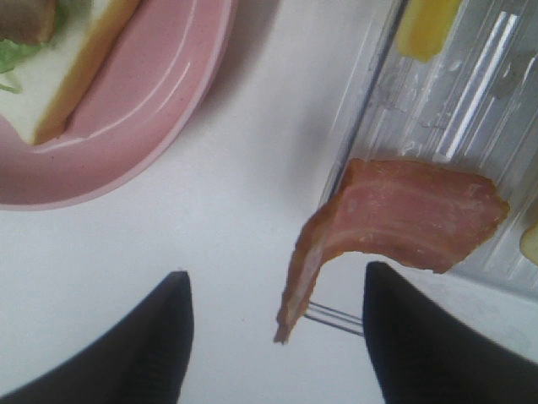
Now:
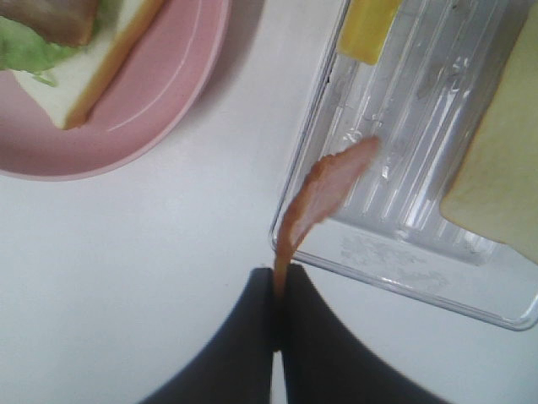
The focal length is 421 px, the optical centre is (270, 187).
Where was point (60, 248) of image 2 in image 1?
[50, 274]
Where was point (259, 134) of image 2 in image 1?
[281, 145]
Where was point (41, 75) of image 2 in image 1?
[0, 80]
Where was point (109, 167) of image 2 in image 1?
[92, 194]
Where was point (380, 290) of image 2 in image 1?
hidden
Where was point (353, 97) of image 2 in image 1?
[406, 97]
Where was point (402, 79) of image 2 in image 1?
[475, 71]
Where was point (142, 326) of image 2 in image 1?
hidden
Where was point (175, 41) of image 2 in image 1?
[169, 28]
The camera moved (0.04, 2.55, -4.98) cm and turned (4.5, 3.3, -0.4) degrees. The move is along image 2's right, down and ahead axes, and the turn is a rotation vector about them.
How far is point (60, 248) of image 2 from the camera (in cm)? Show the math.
In image 1: (50, 274)
Lens distortion: small
Without the rotation = (50, 274) rotated by (-4.5, -3.3, 0.4) degrees = (13, 311)
Shift in y = 311 - 248 = 63 px
Pixels from centre = 311 - 187 = 124 px
Depth = (focal length * move down - pixels from centre * move ahead) / shift = (421 * 2.55 - 124 * (-4.98)) / 63 = (1073.55 - (-617.52)) / 63 = 1691.07 / 63 = 26.8 cm
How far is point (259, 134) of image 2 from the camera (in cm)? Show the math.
In image 1: (281, 145)
Lens distortion: small
Without the rotation = (281, 145) rotated by (-4.5, -3.3, 0.4) degrees = (257, 178)
Shift in y = 178 - 134 = 44 px
Pixels from centre = 178 - 187 = -9 px
Depth = (focal length * move down - pixels from centre * move ahead) / shift = (421 * 2.55 - (-9) * (-4.98)) / 44 = (1073.55 - 44.82) / 44 = 1028.73 / 44 = 23.4 cm
